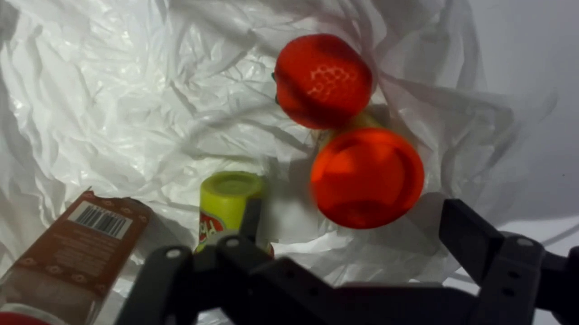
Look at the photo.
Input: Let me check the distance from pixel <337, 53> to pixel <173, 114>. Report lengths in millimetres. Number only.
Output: 98
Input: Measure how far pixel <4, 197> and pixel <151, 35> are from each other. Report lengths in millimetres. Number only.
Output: 129
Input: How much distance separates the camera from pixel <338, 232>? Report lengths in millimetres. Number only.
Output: 227
